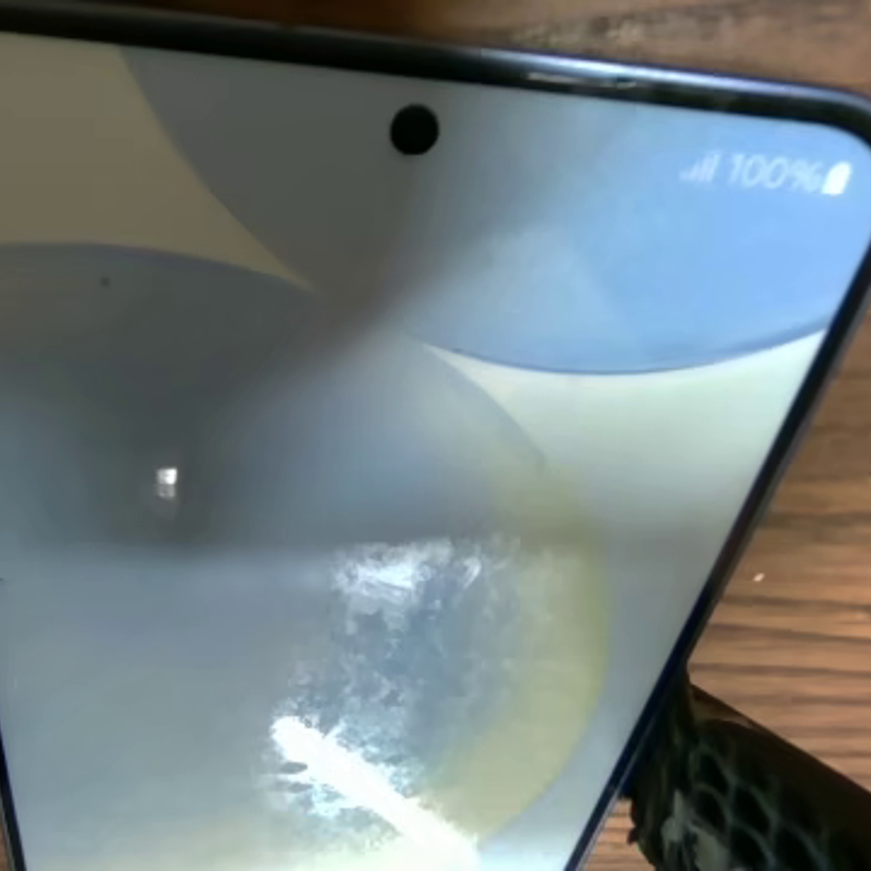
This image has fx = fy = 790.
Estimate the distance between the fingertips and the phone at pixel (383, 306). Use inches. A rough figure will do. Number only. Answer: 2
